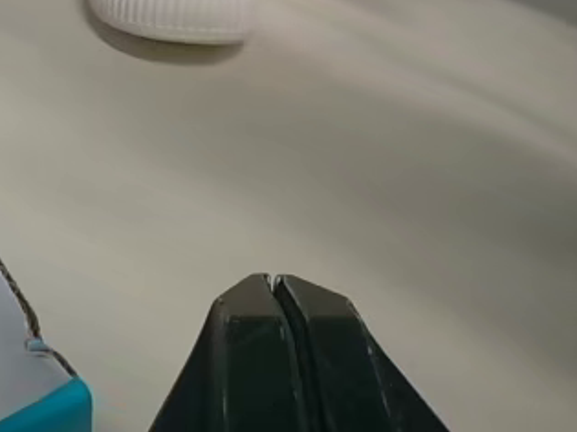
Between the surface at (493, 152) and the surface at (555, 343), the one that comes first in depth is the surface at (555, 343).
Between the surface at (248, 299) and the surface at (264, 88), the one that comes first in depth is the surface at (248, 299).
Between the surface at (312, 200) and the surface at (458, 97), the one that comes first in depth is the surface at (312, 200).
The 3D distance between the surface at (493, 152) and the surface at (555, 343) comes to 4 in.
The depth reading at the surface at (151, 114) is 12 in.
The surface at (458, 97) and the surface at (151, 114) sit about 6 in from each other.
